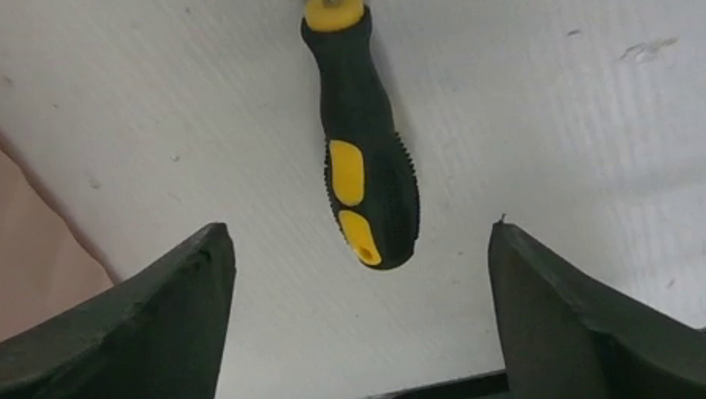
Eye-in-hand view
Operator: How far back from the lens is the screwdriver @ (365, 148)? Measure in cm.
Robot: About 21.3 cm
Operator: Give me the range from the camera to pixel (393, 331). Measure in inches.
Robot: About 12.8 in
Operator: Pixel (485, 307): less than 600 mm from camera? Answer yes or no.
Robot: Yes
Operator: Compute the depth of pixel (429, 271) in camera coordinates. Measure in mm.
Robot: About 291 mm
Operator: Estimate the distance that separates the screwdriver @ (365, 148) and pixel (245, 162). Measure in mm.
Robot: About 53 mm
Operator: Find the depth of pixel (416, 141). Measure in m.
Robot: About 0.234 m
